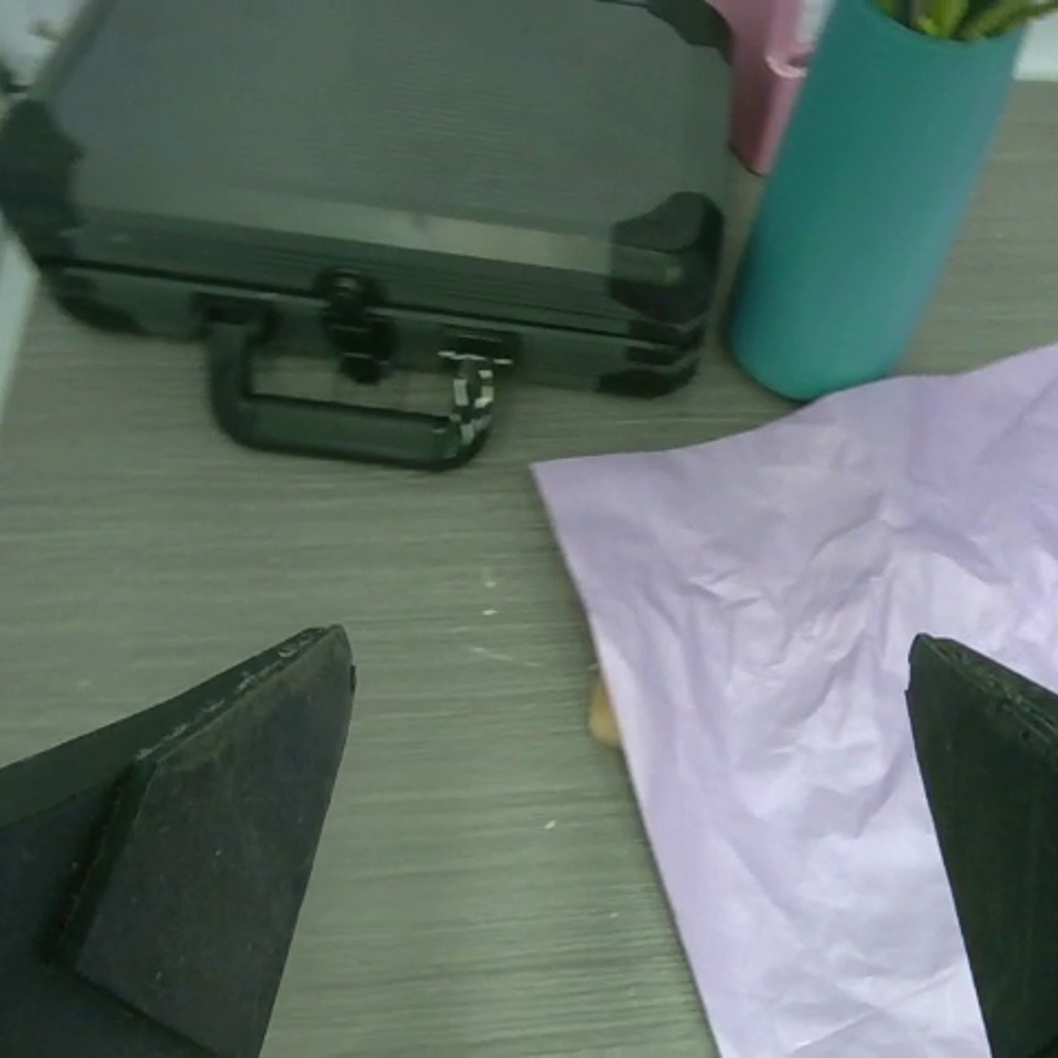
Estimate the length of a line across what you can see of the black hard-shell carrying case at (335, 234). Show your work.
Physical size ≈ 32.2 cm
Opposite edges: (18, 234), (721, 234)
Size in the image = 721 - 18 = 703 px
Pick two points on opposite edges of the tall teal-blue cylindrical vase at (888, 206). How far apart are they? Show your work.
Physical size ≈ 8.8 cm
Opposite edges: (775, 165), (954, 231)
Size in the image = √((954 - 775)² + (231 - 165)²) = 191 px
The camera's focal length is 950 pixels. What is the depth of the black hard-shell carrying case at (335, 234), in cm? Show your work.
Distance from the camera = focal length × physical size / size in the image = 950 × 32.2 / 703 = 43.5 cm
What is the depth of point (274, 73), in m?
0.457
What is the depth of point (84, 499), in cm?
45.8
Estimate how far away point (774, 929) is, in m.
0.394
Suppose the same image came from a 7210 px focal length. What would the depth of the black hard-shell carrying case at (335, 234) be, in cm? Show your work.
Distance from the camera = focal length × physical size / size in the image = 7210 × 32.2 / 703 = 330.2 cm
